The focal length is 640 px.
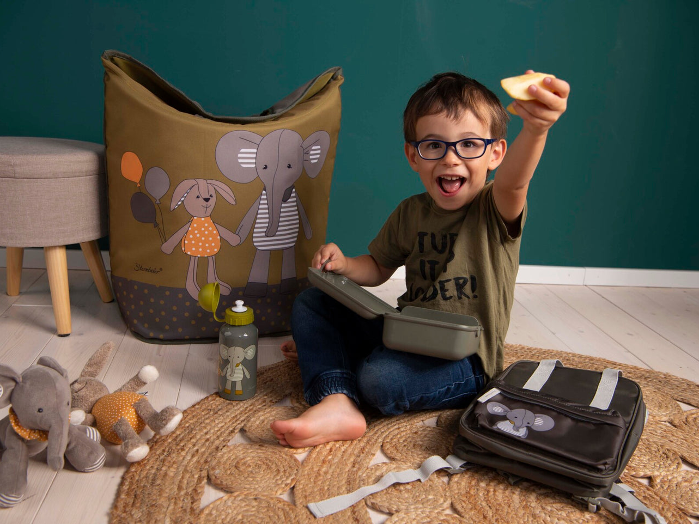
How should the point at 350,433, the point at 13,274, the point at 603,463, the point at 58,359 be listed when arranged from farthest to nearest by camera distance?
1. the point at 13,274
2. the point at 58,359
3. the point at 350,433
4. the point at 603,463

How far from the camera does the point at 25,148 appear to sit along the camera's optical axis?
4.35 feet

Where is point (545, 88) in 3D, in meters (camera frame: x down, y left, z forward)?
(-0.23, -0.26, 0.84)

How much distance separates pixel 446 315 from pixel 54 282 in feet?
2.72

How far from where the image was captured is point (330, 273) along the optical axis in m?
1.12

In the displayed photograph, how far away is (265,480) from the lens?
89 cm

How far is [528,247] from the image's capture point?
1.92 m

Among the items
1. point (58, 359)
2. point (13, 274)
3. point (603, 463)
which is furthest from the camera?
point (13, 274)

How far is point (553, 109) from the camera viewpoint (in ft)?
2.77

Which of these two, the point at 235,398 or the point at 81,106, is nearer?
the point at 235,398

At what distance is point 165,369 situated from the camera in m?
1.23

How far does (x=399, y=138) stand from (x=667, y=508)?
1.16 metres

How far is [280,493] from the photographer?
2.86ft

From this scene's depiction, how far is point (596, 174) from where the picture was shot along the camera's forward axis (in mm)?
1873

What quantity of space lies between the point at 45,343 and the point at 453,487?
0.87 meters

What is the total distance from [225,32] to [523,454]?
4.19ft

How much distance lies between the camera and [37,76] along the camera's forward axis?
165 centimetres

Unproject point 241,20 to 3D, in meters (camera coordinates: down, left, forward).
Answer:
(-0.62, 0.28, 1.65)

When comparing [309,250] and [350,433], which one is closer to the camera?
[350,433]

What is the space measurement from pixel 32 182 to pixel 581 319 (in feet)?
4.34

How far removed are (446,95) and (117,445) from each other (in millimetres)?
750

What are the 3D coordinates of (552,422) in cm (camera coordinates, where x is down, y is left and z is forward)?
(23, -29, 92)
